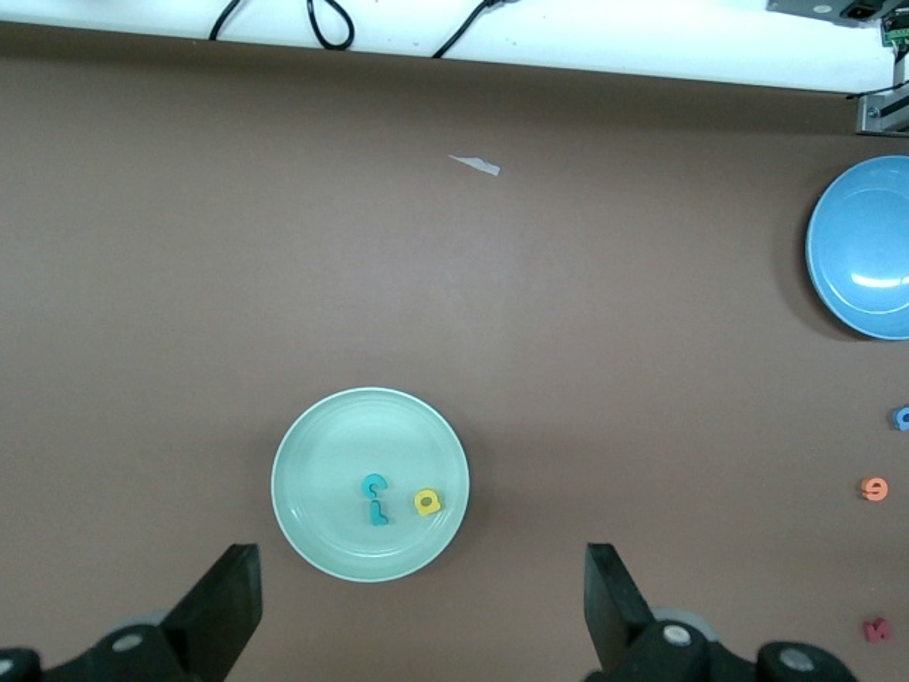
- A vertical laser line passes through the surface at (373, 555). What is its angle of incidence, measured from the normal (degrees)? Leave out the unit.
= 28
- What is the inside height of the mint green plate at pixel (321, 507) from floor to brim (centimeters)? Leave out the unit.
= 2
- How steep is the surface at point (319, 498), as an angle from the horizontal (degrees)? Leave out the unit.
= 7
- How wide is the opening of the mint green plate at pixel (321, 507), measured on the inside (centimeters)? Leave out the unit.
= 19
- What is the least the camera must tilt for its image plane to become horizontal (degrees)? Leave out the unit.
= 2
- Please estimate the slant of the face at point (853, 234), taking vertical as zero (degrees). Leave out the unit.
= 88
